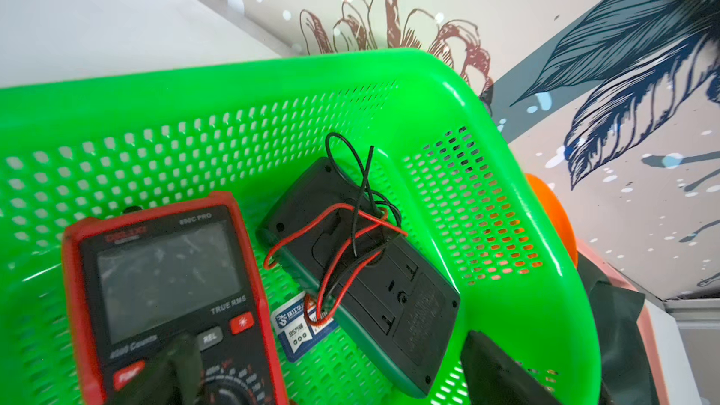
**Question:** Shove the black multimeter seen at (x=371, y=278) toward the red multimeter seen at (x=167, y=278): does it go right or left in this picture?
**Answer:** left

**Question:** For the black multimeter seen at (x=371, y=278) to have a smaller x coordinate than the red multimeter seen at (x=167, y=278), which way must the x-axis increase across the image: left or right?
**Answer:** left

